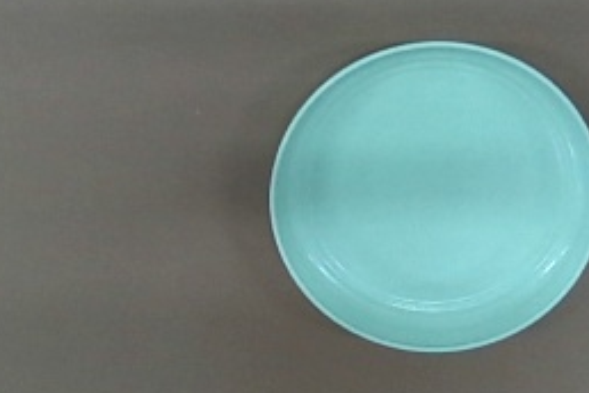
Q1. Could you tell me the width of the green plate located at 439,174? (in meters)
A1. 0.20 meters

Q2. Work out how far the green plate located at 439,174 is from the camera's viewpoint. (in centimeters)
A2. 54 centimeters

